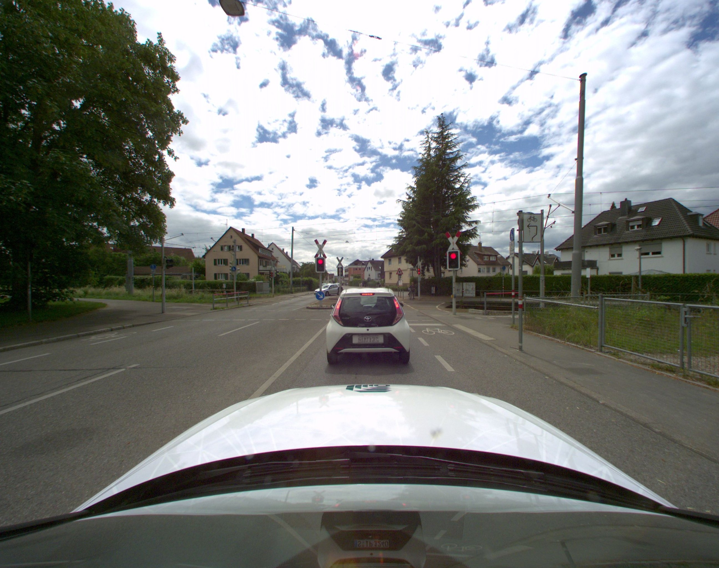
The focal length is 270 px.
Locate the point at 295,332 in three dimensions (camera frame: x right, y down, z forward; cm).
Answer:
(-224, 160, 871)

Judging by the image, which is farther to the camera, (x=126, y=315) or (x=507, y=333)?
(x=126, y=315)

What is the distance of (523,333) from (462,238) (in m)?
17.8

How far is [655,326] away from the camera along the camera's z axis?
730cm

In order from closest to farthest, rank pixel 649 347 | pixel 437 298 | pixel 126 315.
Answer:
1. pixel 649 347
2. pixel 126 315
3. pixel 437 298

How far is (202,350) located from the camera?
252 inches

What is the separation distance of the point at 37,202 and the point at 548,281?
30.3 meters

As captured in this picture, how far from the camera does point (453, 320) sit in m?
11.3

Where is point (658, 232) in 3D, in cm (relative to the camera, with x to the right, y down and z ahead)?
(3059, -512, 2800)

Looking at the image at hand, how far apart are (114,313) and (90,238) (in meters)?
5.66

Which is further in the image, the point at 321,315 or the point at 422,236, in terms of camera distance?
the point at 422,236

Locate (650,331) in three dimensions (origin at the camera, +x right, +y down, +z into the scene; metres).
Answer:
(7.42, 1.27, 6.99)

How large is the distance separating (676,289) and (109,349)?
33.0 meters

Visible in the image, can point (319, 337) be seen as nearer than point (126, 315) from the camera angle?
Yes

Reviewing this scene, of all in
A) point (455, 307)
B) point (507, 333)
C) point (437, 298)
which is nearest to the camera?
point (507, 333)

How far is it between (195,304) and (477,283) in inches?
962

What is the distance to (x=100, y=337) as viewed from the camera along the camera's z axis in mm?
8409

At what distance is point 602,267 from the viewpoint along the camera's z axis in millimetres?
32216

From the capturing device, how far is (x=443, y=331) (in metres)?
8.83

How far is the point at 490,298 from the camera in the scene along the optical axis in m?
23.9

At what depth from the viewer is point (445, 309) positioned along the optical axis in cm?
1787

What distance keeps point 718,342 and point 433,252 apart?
22.9 m

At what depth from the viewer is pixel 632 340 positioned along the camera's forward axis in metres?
5.93
